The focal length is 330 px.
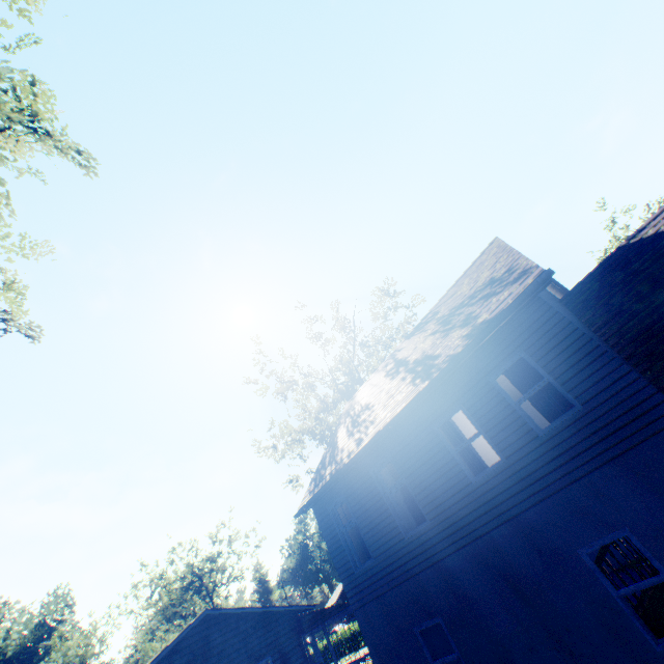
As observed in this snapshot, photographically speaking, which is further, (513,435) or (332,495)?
(332,495)

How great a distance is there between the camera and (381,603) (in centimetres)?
963

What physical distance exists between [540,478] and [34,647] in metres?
111

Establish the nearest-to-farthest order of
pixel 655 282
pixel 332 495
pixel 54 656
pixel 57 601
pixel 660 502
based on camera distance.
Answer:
pixel 660 502 < pixel 655 282 < pixel 332 495 < pixel 54 656 < pixel 57 601

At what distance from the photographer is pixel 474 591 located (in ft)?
25.7

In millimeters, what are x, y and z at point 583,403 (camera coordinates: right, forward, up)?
(5071, 6691, -1432)

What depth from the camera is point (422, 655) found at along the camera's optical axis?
8570 millimetres

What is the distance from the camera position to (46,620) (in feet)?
250

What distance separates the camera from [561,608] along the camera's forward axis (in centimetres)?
661

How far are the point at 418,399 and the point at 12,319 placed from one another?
12554 millimetres

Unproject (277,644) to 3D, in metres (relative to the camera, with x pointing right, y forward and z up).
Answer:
(-3.02, 18.39, -17.33)

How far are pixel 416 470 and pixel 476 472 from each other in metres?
1.59

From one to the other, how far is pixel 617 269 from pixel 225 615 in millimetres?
23905

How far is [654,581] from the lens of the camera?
572 cm

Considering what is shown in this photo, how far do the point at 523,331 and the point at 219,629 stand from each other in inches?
838

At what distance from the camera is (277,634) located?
18734 millimetres

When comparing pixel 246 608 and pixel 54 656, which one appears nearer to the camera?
pixel 246 608

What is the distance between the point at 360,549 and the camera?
10820 millimetres

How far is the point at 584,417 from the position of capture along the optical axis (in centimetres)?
666

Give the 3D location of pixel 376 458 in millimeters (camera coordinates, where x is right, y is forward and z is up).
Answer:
(1369, 10305, -3913)

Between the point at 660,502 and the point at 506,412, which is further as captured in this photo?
the point at 506,412

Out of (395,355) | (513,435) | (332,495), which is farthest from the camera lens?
(395,355)

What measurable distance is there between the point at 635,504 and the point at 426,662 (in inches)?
260
